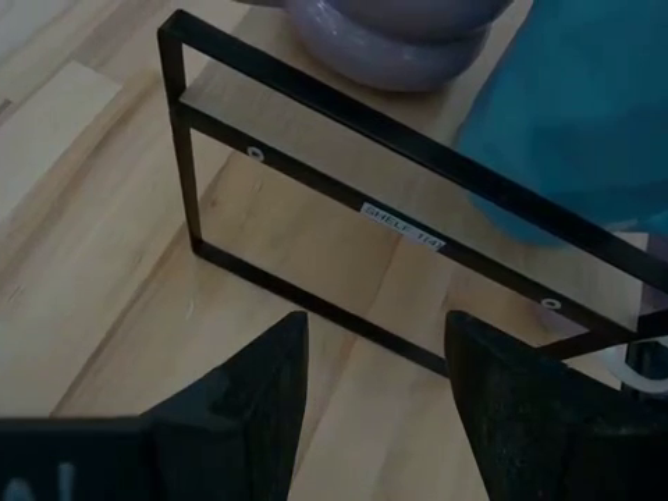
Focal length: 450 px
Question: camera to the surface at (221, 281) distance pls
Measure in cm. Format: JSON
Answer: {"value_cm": 29.3}

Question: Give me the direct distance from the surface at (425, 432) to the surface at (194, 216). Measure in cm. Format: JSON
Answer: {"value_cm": 19.6}

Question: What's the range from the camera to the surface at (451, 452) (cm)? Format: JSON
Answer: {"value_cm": 28.5}

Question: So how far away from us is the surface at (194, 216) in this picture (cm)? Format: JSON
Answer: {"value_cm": 25.9}

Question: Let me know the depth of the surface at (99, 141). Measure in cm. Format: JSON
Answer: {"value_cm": 31.0}

